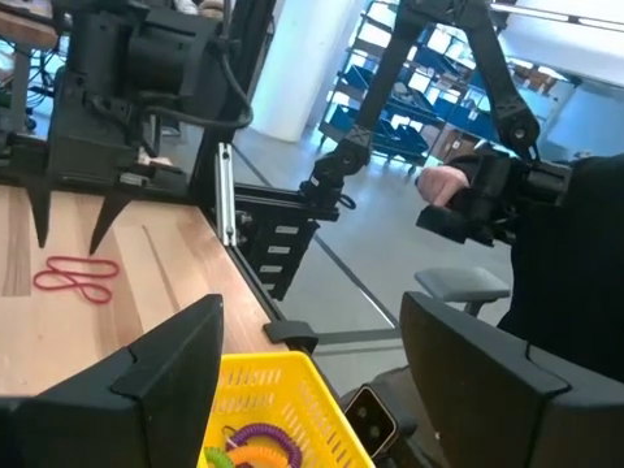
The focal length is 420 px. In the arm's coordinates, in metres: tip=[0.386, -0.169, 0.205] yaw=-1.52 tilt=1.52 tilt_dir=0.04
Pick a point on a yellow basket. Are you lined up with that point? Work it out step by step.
Yellow basket: at (272, 391)
Going straight down, the gripper lands: below the picture
Error right in the picture ~ 0.045 m
Error up in the picture ~ 0.175 m
Picture right, in the arm's axes = (cos(yaw), sin(yaw)) = (cos(-1.52), sin(-1.52)) = (0.051, -0.999)
Picture up, in the arm's axes = (-sin(yaw), cos(yaw)) = (0.999, 0.051)
Move = error right * picture right + error up * picture up = 0.045 * (0.051, -0.999) + 0.175 * (0.999, 0.051) = (0.177, -0.036) m
Target = tip + move = (0.386, -0.169) + (0.177, -0.036) = (0.563, -0.205) m
Distance to move = sqrt(0.177**2 + (-0.036)**2) = 0.181 m
Lined up (within 0.02 m)? 0.181 >= 0.02, so no
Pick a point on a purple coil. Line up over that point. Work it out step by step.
Purple coil: at (269, 430)
Going straight down, the gripper lands: below the picture
Error right in the picture ~ 0.048 m
Error up in the picture ~ 0.147 m
Picture right, in the arm's axes = (cos(yaw), sin(yaw)) = (cos(-1.52), sin(-1.52)) = (0.051, -0.999)
Picture up, in the arm's axes = (-sin(yaw), cos(yaw)) = (0.999, 0.051)
Move = error right * picture right + error up * picture up = 0.048 * (0.051, -0.999) + 0.147 * (0.999, 0.051) = (0.149, -0.040) m
Target = tip + move = (0.386, -0.169) + (0.149, -0.040) = (0.535, -0.209) m
Distance to move = sqrt(0.149**2 + (-0.040)**2) = 0.154 m
Lined up already (within 0.02 m)? 0.154 >= 0.02, so no
